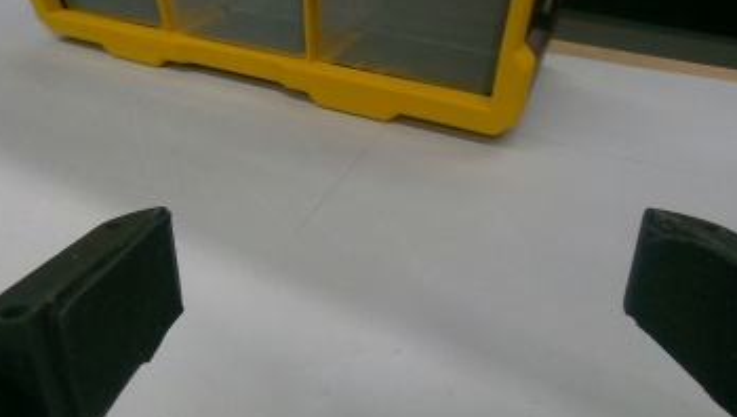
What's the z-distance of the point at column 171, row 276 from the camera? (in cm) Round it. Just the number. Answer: 8
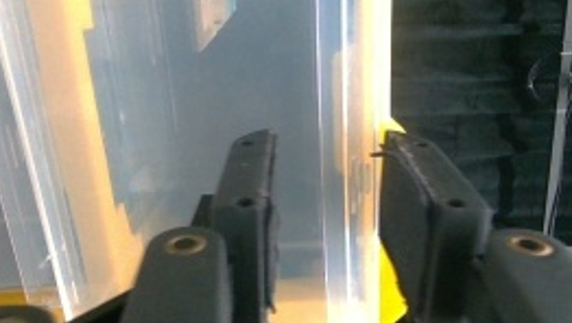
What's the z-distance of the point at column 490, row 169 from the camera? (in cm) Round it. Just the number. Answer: 189
